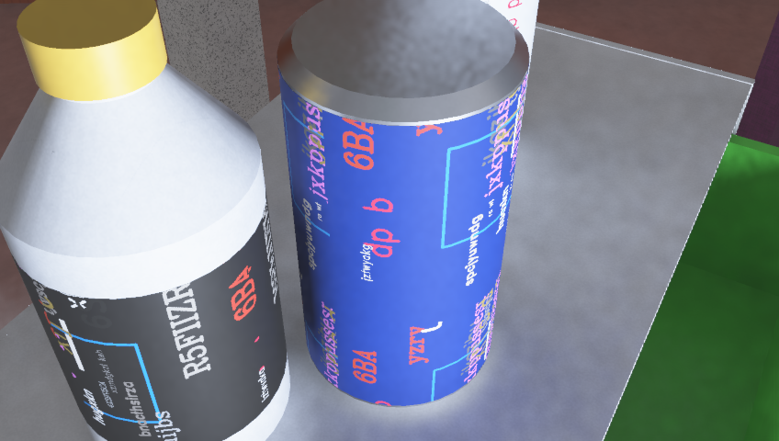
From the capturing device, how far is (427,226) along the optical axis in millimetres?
212

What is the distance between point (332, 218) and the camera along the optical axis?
0.217 meters

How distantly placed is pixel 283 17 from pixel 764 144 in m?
2.542

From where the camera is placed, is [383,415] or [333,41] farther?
[383,415]

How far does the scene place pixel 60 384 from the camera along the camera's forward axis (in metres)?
0.277

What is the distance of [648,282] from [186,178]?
19.5 cm

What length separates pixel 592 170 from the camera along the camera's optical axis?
0.364m

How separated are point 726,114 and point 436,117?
10.18 inches

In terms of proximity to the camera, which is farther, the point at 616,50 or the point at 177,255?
the point at 616,50

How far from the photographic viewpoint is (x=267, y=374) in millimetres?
246

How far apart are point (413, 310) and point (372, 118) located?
67 millimetres

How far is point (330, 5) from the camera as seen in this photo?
222mm

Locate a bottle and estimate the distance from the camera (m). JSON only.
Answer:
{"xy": [143, 232], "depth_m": 0.186}

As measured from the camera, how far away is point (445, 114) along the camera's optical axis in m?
0.190

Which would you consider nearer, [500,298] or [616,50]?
[500,298]

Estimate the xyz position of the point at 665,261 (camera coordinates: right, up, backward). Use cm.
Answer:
(10.9, -1.6, -32.2)

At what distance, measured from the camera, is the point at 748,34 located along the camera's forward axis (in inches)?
107.91

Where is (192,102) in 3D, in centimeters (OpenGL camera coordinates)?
(-4.8, 2.9, -19.7)
